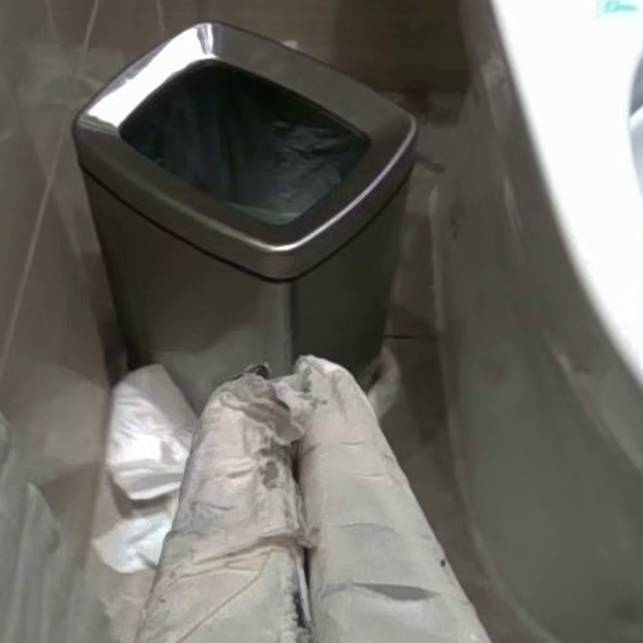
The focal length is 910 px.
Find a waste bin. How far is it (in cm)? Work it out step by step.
Location: (246, 149)
Edge pixels: (98, 236), (409, 172)
Span in pixels = sqrt((409 - 98)**2 + (236 - 172)**2) = 318 px
Physical span ~ 23.9 cm
Distance = focal length * physical span / span in pixels = 910 * 23.9 / 318 = 68.4 cm
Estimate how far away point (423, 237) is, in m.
0.984
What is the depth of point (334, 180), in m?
0.706
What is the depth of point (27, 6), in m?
0.610
